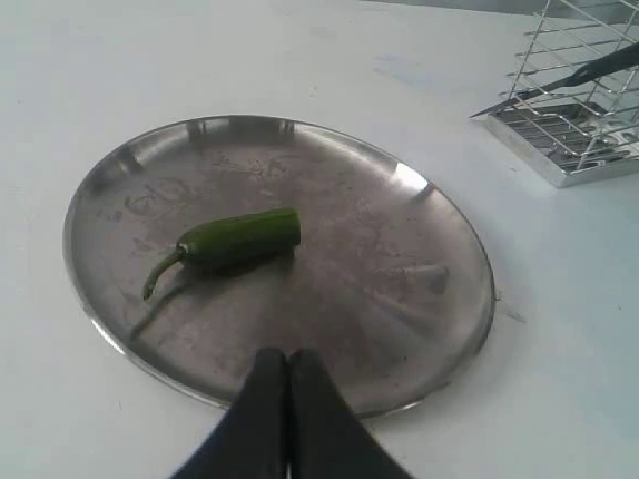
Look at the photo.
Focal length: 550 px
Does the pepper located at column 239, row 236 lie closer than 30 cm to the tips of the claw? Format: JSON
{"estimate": true}

